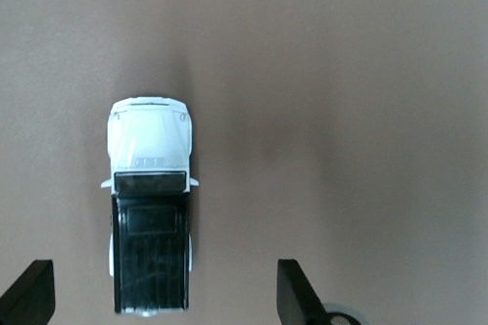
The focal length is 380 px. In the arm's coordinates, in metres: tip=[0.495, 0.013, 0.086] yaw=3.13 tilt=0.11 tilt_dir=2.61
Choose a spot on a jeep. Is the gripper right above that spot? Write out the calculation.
Jeep: at (150, 179)
Where the gripper would land: (163, 224)
Offset right in the image ≈ -0.006 m
Offset up in the image ≈ 0.025 m
Image right, in the arm's axes = (cos(yaw), sin(yaw)) = (cos(3.13), sin(3.13)) = (-1.000, 0.012)
Image up, in the arm's axes = (-sin(yaw), cos(yaw)) = (-0.012, -1.000)
Move = offset right × image right + offset up × image up = -0.006 × (-1.000, 0.012) + 0.025 × (-0.012, -1.000) = (0.006, -0.025) m
Goal = tip + move = (0.495, 0.013) + (0.006, -0.025) = (0.501, -0.012) m
Distance to move = √(0.006² + (-0.025)²) = 0.026 m
Lined up (within 0.02 m)? 0.026 ≥ 0.02, so no
